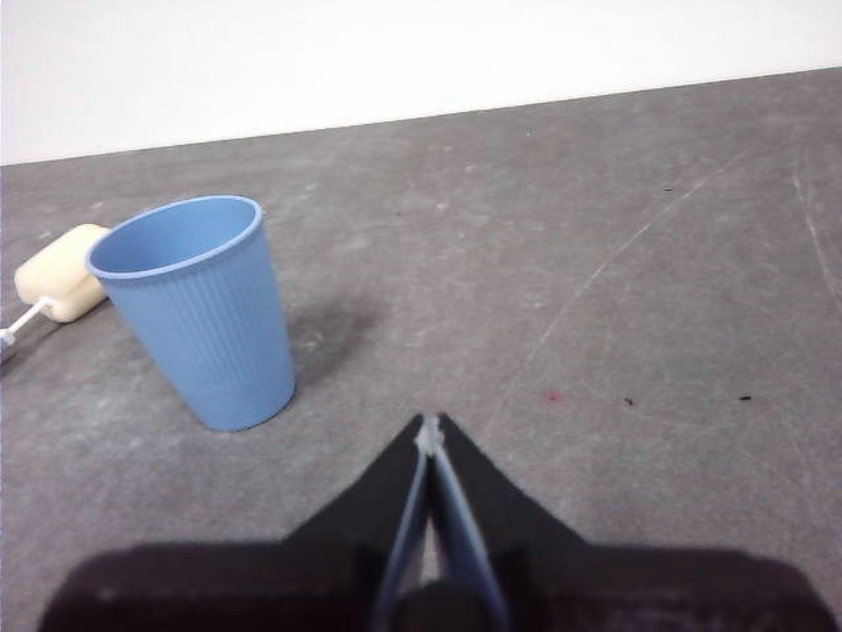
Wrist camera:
Input: If you measured the cup with a tape, what would you get along its longest side? (Unit: millimeters)
Output: It comes to about 121 mm.
Input: Let me know the depth of the cup. (Unit: millimeters)
Output: The camera is 253 mm from the cup.
Input: Do you know how wide the cup is? (Unit: millimeters)
Output: Around 72 mm, I'd say.
